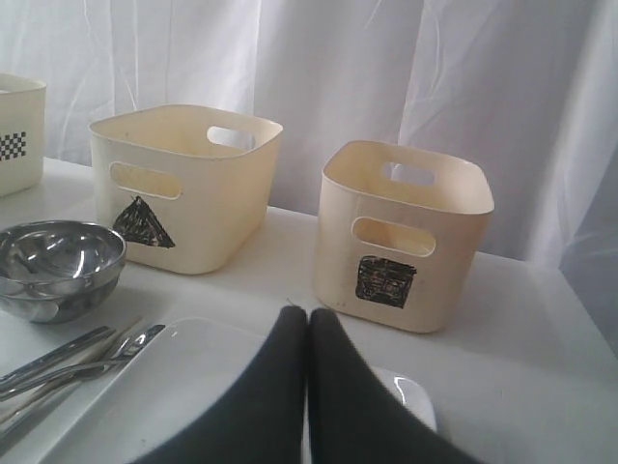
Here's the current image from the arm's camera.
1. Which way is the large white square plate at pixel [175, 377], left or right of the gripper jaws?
Left, I think.
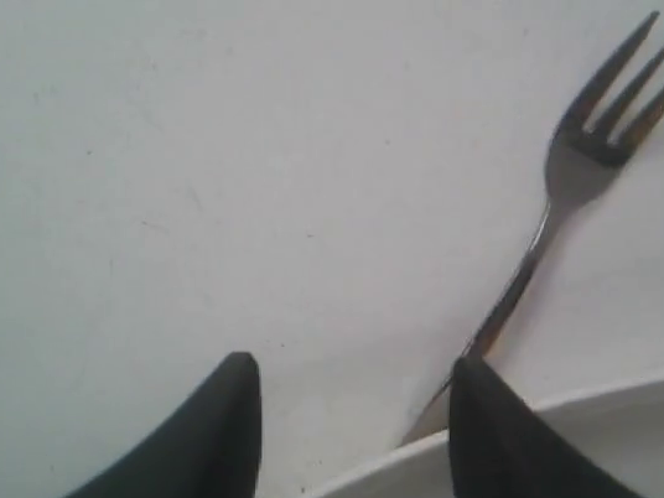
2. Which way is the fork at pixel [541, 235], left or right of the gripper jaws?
Right, I think.
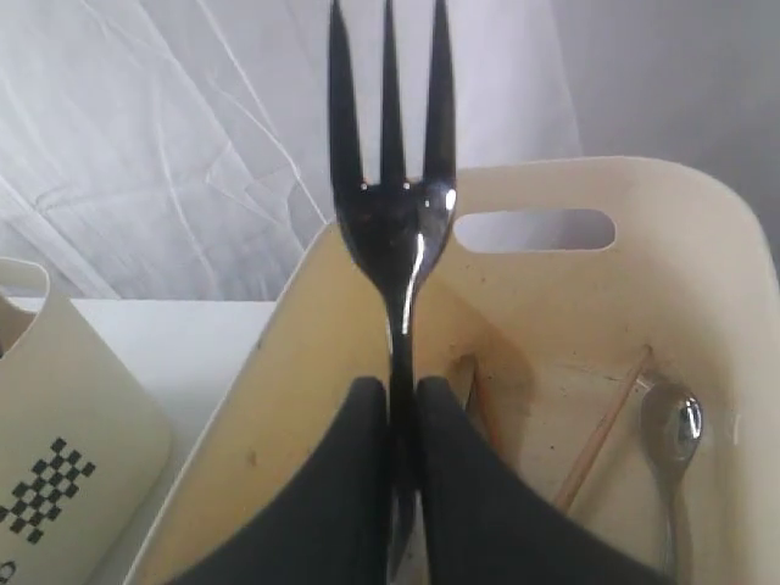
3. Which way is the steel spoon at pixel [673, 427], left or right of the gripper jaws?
Right, I think.
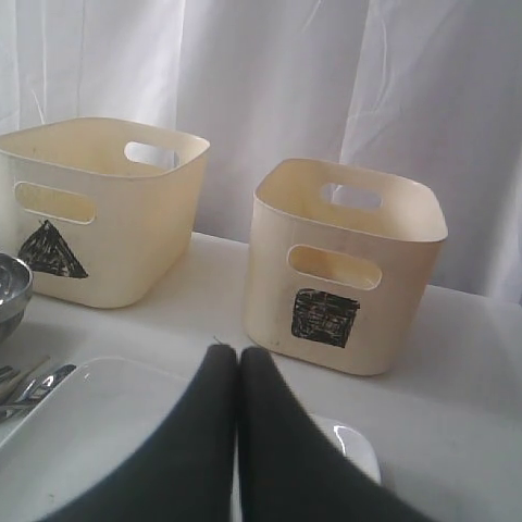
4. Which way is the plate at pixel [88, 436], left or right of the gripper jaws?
Left, I think.
